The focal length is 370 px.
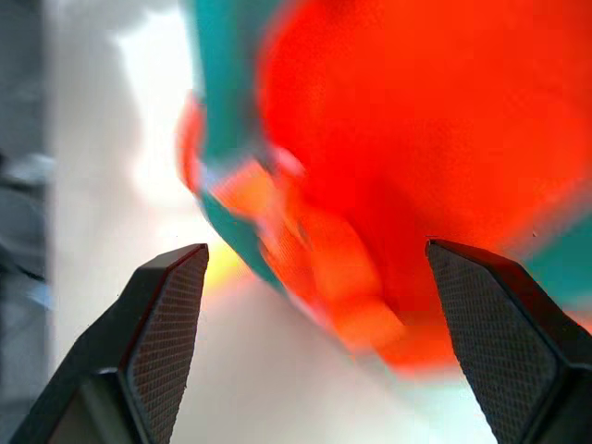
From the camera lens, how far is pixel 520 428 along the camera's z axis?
6.4cm

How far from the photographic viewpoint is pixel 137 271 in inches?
2.98

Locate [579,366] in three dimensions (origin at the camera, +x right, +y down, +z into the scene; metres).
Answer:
(0.044, 0.022, 0.055)

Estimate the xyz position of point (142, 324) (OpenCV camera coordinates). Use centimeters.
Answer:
(-2.6, 1.8, 6.2)

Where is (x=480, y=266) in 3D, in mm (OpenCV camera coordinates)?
(39, 9, 75)

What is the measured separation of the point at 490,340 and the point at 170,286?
0.215 ft

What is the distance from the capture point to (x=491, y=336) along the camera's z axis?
0.237 feet

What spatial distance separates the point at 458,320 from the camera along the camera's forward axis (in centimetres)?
8.7

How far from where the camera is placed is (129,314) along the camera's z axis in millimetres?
64

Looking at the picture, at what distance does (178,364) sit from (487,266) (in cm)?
6.7

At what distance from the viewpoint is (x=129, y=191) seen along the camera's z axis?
25.0 centimetres

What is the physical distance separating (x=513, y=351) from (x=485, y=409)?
1.9 centimetres

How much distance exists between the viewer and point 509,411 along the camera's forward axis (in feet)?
0.221

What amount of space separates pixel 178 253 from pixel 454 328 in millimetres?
71

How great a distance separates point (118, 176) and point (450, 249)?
23.5 cm

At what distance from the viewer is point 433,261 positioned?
4.02 inches

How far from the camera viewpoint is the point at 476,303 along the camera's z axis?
0.078m
